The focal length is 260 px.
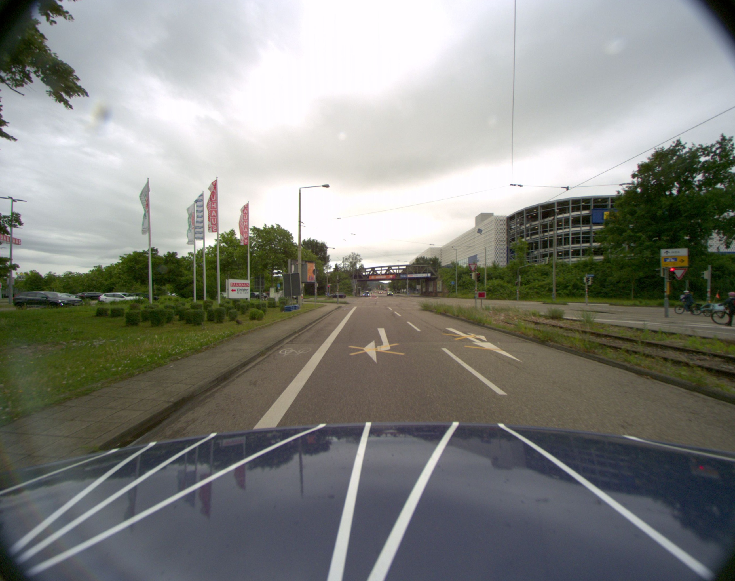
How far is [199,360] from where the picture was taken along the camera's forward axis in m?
5.98

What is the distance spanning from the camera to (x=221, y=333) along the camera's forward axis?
376 inches

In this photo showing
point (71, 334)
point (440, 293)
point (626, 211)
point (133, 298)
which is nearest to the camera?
point (71, 334)

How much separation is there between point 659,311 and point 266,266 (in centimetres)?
4769

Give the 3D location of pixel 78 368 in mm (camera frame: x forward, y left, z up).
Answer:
(5065, 5698, -1476)

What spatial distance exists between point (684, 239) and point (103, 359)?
52542 mm

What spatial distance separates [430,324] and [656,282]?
4923 centimetres

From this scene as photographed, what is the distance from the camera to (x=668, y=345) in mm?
7787

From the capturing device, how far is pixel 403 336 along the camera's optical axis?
9.25 meters

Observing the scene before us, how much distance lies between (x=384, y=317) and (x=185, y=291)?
42.9 meters

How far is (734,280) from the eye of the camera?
33.9m

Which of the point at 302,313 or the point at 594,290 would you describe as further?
the point at 594,290

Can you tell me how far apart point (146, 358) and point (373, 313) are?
1364 cm

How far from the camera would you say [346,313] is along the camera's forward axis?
18.0 metres

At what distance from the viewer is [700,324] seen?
13.5 metres

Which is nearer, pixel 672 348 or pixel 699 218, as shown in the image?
pixel 672 348

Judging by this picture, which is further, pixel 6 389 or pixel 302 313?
pixel 302 313

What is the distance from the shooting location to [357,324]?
40.9ft

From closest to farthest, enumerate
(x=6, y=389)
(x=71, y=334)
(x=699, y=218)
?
(x=6, y=389) < (x=71, y=334) < (x=699, y=218)

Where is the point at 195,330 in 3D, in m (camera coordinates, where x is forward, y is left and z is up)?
(10.79, 7.26, -1.55)

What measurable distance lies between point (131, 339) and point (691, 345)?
17354 millimetres

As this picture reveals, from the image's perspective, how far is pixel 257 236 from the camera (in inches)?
1740

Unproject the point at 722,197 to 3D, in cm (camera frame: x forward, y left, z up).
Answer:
(2933, -4020, 1082)
